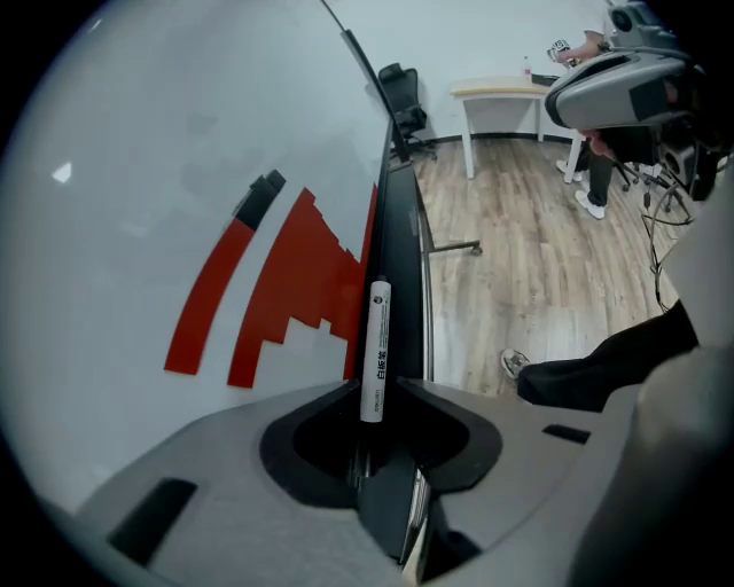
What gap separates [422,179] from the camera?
1.544m

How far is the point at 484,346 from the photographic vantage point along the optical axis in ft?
2.602

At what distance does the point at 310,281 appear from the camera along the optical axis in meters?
0.095

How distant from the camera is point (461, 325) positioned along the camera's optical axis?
2.912ft

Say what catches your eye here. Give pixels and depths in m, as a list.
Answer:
- tray (401, 252): 0.157 m
- marker (375, 338): 0.120 m

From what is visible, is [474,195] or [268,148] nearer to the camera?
[268,148]

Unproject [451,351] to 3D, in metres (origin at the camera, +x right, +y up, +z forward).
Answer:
(0.419, -0.310, 0.854)

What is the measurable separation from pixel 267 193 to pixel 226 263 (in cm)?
4.2

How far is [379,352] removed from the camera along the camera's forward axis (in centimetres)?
11.7

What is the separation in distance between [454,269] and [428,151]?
1773mm

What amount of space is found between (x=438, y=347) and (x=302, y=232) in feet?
3.128

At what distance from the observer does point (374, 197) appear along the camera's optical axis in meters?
0.197

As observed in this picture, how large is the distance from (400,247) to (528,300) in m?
1.043

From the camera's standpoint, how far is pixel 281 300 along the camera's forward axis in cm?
7.7

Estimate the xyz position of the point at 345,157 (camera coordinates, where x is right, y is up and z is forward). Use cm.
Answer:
(-2.6, 13.3, 14.3)

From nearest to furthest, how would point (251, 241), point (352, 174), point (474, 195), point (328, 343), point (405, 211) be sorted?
1. point (251, 241)
2. point (328, 343)
3. point (352, 174)
4. point (405, 211)
5. point (474, 195)

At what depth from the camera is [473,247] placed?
1023 millimetres

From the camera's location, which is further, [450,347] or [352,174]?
[450,347]
